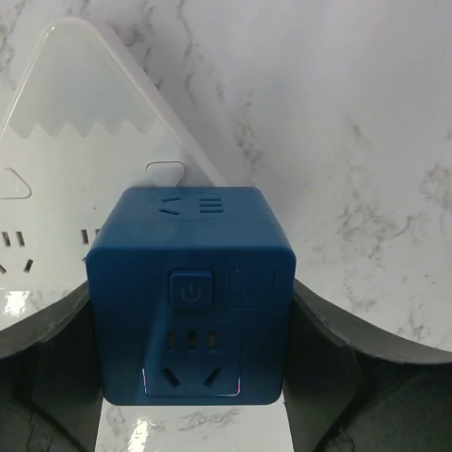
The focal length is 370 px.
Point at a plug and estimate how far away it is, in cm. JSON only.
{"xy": [191, 266], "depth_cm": 10.5}
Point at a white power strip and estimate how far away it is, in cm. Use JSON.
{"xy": [90, 132], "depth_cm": 16.3}
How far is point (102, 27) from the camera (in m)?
0.16
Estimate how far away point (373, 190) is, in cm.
19.8
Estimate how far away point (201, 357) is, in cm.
11.4
